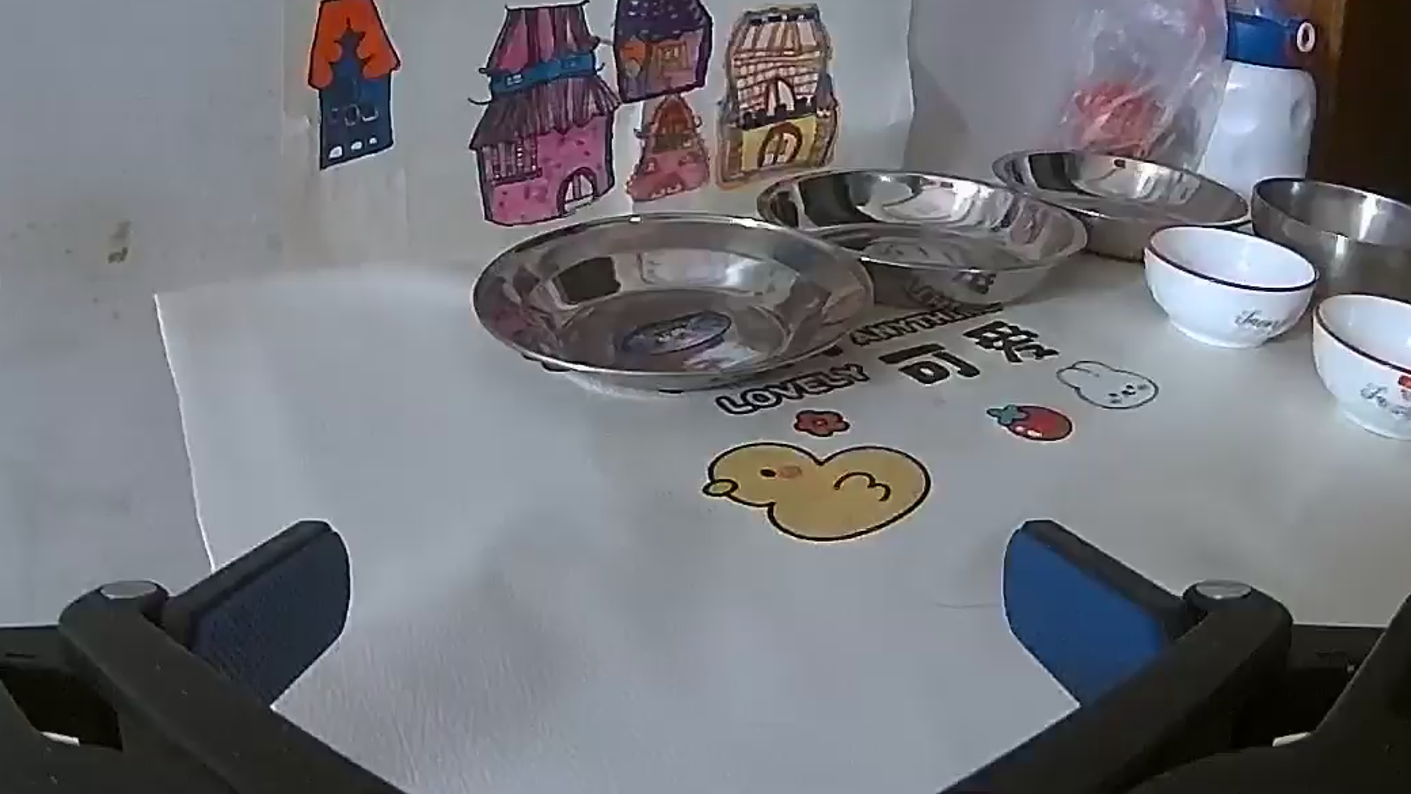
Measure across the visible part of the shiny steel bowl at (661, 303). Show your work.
True size ~ 15.9 cm
Opposite edges: (474, 302), (871, 302)
Size in the image = 871 - 474 = 397 px
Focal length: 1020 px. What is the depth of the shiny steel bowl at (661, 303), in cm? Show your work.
Depth = focal length * true size / size in the image = 1020 * 15.9 / 397 = 40.9 cm
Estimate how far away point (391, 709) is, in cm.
22.0
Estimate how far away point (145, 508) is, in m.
0.46
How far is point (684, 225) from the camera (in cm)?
47.6
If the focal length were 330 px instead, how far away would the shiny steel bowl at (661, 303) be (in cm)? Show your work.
Depth = focal length * true size / size in the image = 330 * 15.9 / 397 = 13.2 cm
